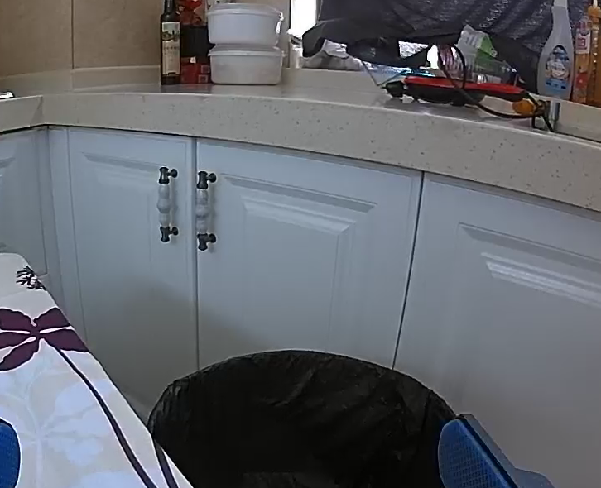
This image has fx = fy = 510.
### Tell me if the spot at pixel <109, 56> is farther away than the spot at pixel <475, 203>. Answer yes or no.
Yes.

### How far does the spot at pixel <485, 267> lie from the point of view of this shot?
552 millimetres.

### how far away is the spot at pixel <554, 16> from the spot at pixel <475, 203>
671 millimetres.

